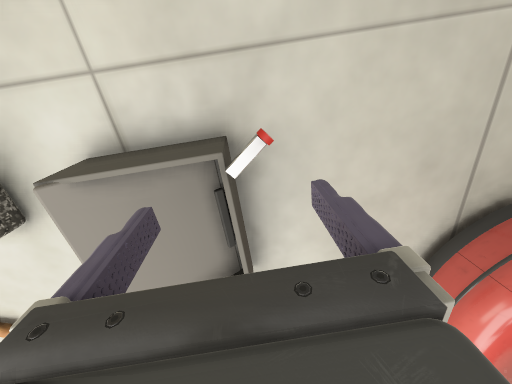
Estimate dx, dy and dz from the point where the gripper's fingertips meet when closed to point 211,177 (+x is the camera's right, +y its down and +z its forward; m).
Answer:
(-0.056, -0.033, 0.192)

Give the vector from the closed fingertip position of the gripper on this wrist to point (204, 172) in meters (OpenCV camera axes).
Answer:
(-0.065, -0.040, 0.183)

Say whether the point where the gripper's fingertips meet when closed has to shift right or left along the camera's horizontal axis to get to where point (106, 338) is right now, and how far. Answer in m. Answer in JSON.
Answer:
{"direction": "left", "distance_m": 0.021}

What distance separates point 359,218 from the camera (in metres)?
0.100

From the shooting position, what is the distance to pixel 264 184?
0.375m

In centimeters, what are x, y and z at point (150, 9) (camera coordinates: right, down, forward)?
(-13.0, -22.4, 26.2)

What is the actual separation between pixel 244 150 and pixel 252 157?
0.012 meters

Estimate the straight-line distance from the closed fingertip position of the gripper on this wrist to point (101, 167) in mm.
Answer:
210

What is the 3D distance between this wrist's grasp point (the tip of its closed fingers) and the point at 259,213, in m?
0.252

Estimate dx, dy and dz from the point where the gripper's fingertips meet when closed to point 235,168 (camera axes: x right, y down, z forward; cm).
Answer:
(-0.8, -3.6, 9.0)

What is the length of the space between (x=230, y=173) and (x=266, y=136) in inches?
2.32

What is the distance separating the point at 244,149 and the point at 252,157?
1.3 cm

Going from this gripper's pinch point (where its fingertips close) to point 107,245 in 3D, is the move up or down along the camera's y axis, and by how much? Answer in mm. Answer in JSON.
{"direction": "down", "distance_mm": 18}

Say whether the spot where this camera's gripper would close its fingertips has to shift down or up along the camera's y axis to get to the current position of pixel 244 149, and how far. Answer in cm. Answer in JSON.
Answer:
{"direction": "up", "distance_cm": 5.6}

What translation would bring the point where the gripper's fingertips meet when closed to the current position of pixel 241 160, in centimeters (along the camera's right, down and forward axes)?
(-0.1, -4.5, 8.6)

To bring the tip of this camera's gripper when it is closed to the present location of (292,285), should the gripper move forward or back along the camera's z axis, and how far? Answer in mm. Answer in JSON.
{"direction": "back", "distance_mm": 94}

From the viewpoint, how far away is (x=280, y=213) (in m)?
0.404

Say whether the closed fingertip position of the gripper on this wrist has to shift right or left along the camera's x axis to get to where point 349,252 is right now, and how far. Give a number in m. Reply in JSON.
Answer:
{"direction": "right", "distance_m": 0.059}

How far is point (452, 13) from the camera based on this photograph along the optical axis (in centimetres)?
28.9

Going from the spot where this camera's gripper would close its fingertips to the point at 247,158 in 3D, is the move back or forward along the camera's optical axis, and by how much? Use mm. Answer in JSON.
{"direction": "forward", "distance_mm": 86}
